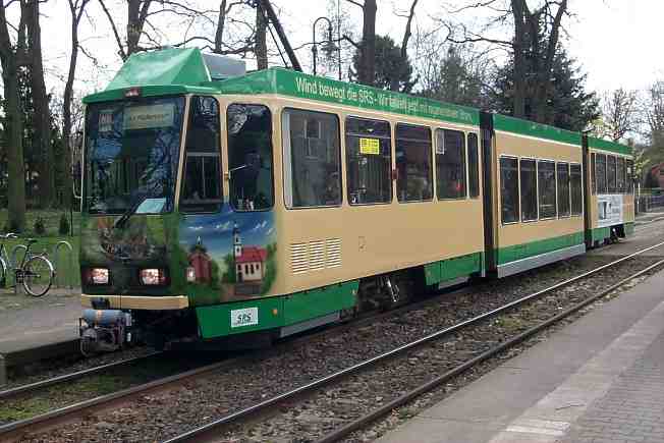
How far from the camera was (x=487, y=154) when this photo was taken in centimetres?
1373

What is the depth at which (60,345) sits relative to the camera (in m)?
9.01

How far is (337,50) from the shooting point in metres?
25.1

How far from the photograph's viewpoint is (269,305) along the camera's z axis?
27.1ft

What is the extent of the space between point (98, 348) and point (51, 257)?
1013 centimetres

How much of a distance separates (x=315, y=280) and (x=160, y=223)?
2008 millimetres

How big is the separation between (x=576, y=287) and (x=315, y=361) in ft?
25.1

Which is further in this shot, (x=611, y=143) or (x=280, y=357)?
(x=611, y=143)

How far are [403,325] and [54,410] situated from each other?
5.56m

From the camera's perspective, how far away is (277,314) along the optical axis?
27.3ft

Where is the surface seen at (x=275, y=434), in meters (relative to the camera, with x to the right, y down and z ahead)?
(-0.44, 1.66, 6.15)

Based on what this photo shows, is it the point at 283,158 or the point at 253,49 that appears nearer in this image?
the point at 283,158

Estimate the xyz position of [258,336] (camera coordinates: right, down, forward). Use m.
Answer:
(-0.79, 1.23, 8.41)

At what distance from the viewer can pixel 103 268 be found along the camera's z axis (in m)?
8.13

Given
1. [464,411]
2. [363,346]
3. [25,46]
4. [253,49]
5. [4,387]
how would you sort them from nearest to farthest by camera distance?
[464,411]
[4,387]
[363,346]
[253,49]
[25,46]

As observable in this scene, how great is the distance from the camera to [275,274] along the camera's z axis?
8.27 m

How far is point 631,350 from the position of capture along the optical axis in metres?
8.59

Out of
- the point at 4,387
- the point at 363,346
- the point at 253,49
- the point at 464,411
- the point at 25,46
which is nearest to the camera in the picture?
the point at 464,411

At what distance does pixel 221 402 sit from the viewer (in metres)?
7.11

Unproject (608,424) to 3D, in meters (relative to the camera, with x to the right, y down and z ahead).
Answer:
(2.04, 1.49, 5.79)

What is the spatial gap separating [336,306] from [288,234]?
1.41 meters

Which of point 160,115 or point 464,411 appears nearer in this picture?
point 464,411

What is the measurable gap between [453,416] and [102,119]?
4768mm
